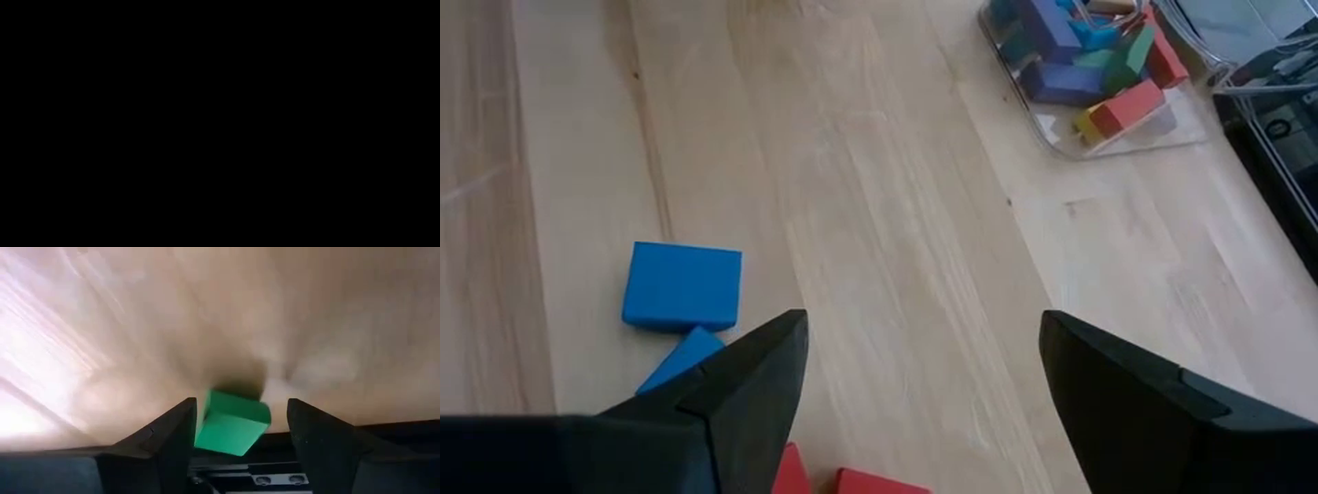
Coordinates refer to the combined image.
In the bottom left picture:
Measured from the fingertips, the green block located at (x=230, y=421) is 0.8 centimetres away.
